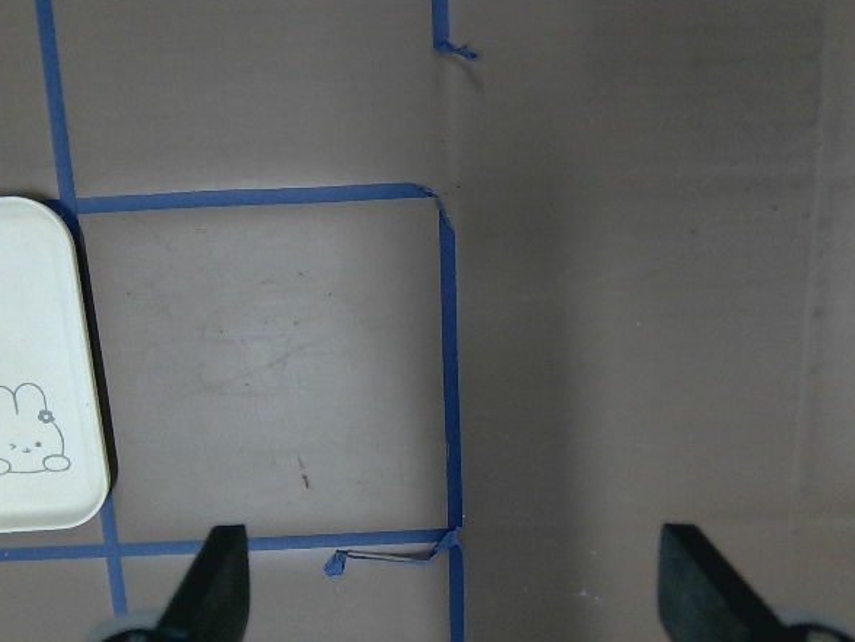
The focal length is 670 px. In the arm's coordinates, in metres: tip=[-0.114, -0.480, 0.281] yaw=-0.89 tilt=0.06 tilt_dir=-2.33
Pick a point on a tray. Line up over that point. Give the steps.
Tray: pixel (28, 309)
Where the gripper would land: (423, 310)
Gap right in the image ≈ -0.257 m
Gap up in the image ≈ 0.004 m
Image right, in the arm's axes = (cos(yaw), sin(yaw)) = (cos(-0.89), sin(-0.89)) = (0.629, -0.777)
Image up, in the arm's axes = (-sin(yaw), cos(yaw)) = (0.777, 0.629)
Move = gap right × image right + gap up × image up = -0.257 × (0.629, -0.777) + 0.004 × (0.777, 0.629) = (-0.159, 0.202) m
Goal = tip + move = (-0.114, -0.480) + (-0.159, 0.202) = (-0.273, -0.278) m
Length of the move = √((-0.159)² + 0.202²) = 0.257 m
Already lined up (within 0.02 m)? 0.257 ≥ 0.02, so no
